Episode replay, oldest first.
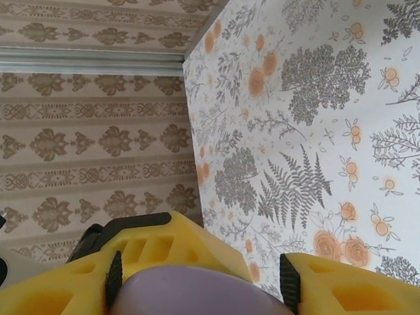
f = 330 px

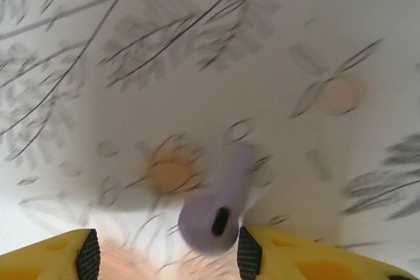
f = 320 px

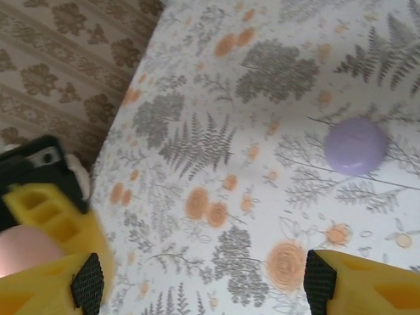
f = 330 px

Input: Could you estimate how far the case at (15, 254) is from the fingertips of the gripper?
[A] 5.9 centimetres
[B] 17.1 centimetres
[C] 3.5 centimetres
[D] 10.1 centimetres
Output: [A]
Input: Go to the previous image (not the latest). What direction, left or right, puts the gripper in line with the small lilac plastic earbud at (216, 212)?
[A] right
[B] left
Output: [A]
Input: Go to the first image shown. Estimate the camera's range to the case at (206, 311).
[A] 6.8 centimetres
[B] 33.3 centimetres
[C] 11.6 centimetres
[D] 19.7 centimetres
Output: [A]
